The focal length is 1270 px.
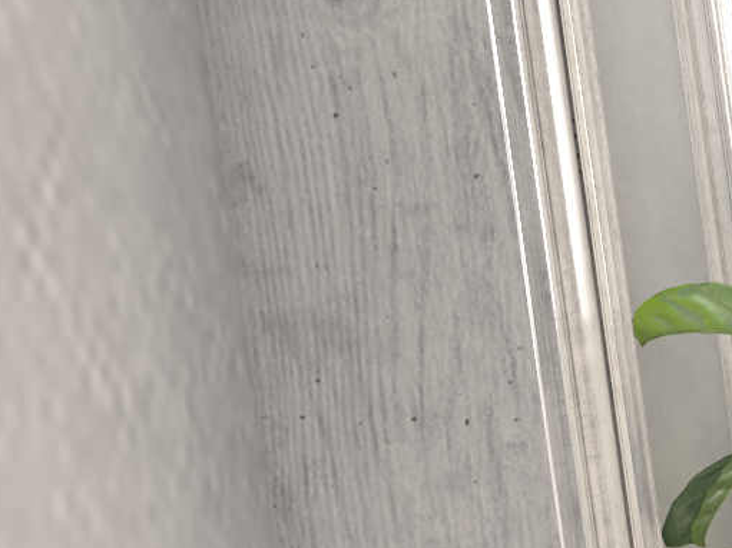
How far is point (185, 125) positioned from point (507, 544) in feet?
0.30

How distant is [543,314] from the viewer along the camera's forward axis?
1.30 meters

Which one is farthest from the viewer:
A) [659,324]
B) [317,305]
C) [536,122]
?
[659,324]

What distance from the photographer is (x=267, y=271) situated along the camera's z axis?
23 centimetres

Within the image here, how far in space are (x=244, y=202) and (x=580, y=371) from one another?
219cm

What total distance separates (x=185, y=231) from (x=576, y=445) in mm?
2205

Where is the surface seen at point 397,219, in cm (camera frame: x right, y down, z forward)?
(1, -1, 23)

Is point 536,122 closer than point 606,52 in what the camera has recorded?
Yes

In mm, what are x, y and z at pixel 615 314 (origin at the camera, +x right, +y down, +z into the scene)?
(500, 80, 2520)

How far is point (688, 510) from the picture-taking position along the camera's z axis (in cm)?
256

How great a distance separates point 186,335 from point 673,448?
10.0 ft

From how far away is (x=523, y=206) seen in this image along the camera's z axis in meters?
1.30

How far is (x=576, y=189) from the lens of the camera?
2.44 metres

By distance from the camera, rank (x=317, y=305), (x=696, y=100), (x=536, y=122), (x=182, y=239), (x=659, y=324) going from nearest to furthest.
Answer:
(x=182, y=239), (x=317, y=305), (x=536, y=122), (x=659, y=324), (x=696, y=100)

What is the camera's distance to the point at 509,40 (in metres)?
1.31

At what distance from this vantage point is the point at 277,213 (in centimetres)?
23

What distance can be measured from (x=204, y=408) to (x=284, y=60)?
7 cm

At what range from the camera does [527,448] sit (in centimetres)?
22

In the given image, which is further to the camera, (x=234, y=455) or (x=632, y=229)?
(x=632, y=229)

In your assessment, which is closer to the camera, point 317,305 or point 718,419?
point 317,305

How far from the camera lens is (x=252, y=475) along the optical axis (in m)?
0.23

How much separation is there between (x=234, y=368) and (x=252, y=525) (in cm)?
3

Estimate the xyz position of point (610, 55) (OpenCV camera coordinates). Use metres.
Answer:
(0.61, -0.55, 3.16)
